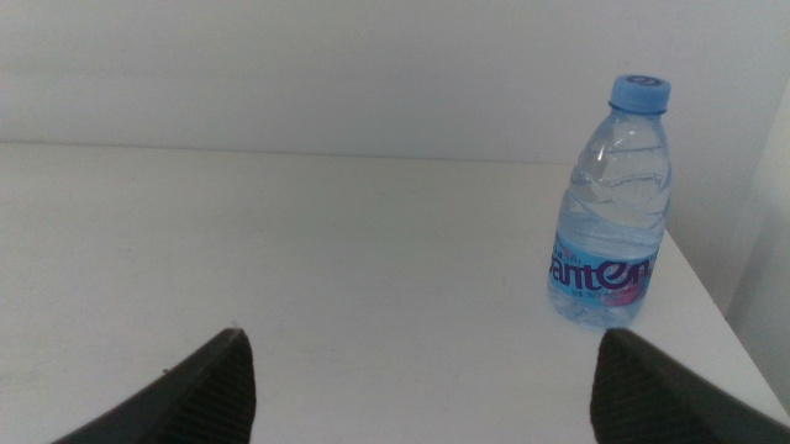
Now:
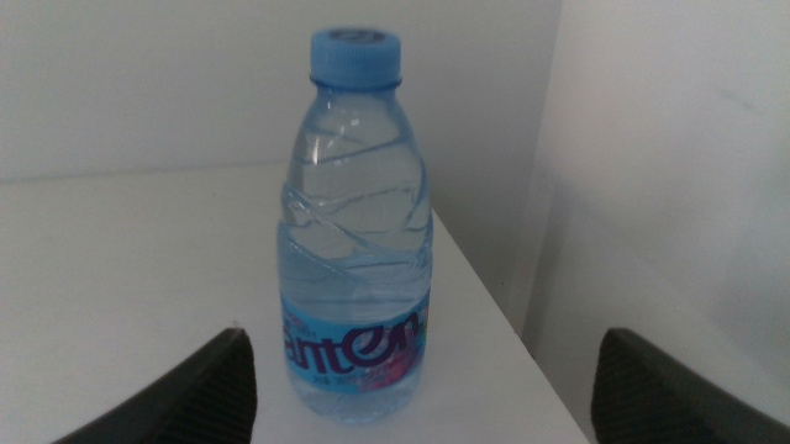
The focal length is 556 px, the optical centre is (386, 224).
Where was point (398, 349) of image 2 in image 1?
[632, 282]
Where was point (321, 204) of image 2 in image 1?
[600, 180]
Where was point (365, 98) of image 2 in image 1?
[642, 118]
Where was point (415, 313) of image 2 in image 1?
[647, 261]
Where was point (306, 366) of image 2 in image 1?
[568, 283]
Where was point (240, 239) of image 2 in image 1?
[502, 212]
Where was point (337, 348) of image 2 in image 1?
[593, 272]
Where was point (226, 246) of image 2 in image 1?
[493, 214]
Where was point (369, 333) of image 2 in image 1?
[616, 266]
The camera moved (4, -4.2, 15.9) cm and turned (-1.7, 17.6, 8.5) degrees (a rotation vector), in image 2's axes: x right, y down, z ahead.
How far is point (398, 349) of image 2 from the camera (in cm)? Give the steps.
In image 1: (632, 282)
Lens distortion: small
Corrected for the turn = (632, 282) rotated by (1.7, -17.6, -8.5) degrees = (451, 239)
Shift in y = 239 - 349 = -110 px
Pixels from centre = 239 - 224 = 15 px
Depth = (focal length * move down - pixels from centre * move ahead) / shift = (556 * (-4.2) - 15 * 15.9) / (-110) = (-2335.2 - 238.5) / (-110) = -2573.7 / (-110) = 23.4 cm
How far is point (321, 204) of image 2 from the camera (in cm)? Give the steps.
In image 1: (600, 180)
Lens distortion: small
Corrected for the turn = (600, 180) rotated by (1.7, -17.6, -8.5) degrees = (411, 150)
Shift in x = 411 - 321 = 90 px
Pixels from centre = 411 - 386 = 25 px
Depth = (focal length * move right - pixels from centre * move ahead) / shift = (556 * 4 - 25 * 15.9) / 90 = (2224 - 397.5) / 90 = 1826.5 / 90 = 20.3 cm
